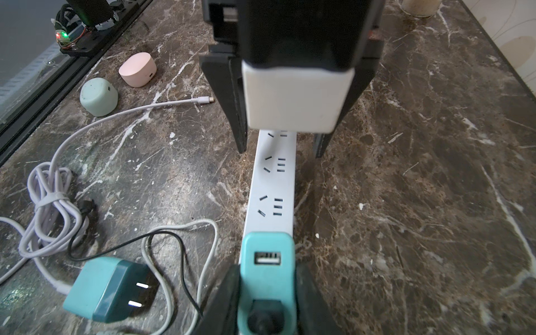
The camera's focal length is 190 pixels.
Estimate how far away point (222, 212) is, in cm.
20.4
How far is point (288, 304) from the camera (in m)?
0.079
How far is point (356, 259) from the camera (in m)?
0.176
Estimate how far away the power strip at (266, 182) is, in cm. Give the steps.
True span ≈ 4.2 cm
Edges: (251, 182), (294, 184)
Span in pixels = √((294 - 251)² + (184 - 182)²) = 43 px
Distance from the camera = focal length × true span / span in pixels = 190 × 4.2 / 43 = 18.6 cm
